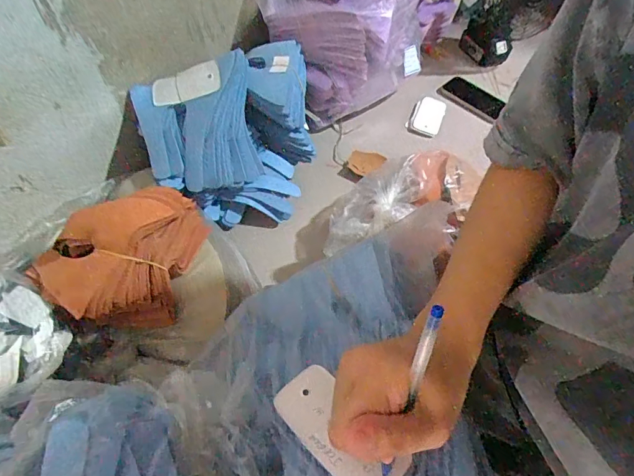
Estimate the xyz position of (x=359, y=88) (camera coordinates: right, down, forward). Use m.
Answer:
(0.082, -0.288, 0.760)

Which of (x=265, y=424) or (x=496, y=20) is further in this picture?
(x=496, y=20)

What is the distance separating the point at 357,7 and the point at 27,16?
506 millimetres

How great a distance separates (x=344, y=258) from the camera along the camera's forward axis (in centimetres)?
42.2

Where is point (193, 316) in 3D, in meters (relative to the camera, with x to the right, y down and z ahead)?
(-0.148, 0.094, 0.471)

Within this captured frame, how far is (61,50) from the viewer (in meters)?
0.449

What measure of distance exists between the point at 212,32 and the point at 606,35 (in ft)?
1.952

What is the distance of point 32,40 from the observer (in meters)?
0.418

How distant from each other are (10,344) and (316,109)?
0.592 meters

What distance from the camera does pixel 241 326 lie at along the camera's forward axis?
1.331 ft

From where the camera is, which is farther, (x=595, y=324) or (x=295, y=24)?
(x=295, y=24)

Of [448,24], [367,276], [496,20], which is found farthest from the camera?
[448,24]

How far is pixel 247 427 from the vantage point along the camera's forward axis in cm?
29.8

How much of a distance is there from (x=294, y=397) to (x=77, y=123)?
446 millimetres

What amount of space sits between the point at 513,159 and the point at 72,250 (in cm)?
46.9

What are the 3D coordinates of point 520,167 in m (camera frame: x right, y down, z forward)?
(0.183, -0.063, 0.353)

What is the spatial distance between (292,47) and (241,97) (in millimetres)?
163

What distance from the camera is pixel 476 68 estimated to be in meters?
0.991

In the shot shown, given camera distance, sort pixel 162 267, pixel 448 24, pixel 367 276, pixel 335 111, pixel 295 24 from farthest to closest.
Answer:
pixel 448 24
pixel 335 111
pixel 295 24
pixel 162 267
pixel 367 276

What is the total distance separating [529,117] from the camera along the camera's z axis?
0.333 meters

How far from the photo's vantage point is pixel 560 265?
0.282 m

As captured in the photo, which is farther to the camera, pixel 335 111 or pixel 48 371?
pixel 335 111

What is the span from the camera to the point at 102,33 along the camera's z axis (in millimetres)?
481
